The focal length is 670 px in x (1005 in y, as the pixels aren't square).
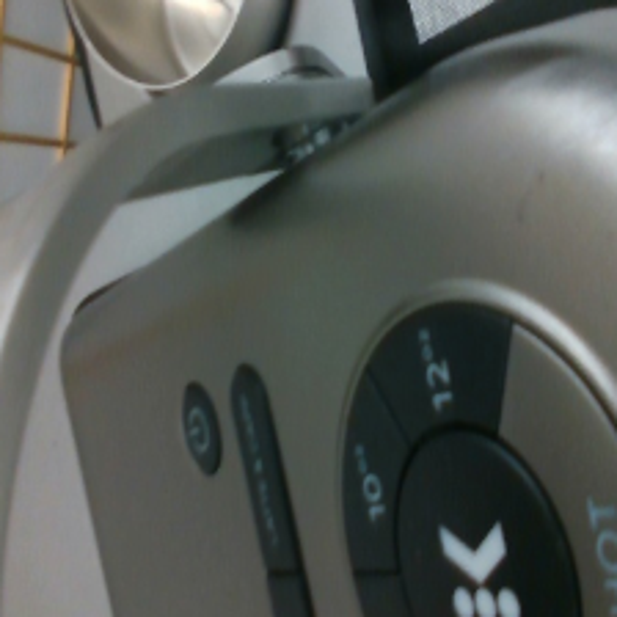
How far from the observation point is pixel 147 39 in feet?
1.195

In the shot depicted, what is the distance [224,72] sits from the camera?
1.017 feet

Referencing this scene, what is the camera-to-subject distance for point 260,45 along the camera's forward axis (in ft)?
1.064

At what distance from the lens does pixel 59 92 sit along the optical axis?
2.658ft

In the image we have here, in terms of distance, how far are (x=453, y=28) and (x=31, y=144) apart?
545 millimetres

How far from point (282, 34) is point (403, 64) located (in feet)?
0.466

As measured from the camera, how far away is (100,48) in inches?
12.29

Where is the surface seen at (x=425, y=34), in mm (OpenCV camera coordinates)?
(71, -121, 449)

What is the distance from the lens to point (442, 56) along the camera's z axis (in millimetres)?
448

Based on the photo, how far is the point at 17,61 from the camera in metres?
0.779

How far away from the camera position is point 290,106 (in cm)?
14.0

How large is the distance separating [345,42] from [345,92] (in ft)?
0.580

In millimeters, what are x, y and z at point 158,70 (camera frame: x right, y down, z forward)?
(-85, -85, 360)

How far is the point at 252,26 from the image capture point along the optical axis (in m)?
0.304

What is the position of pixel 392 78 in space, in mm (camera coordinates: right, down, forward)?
(49, -103, 453)
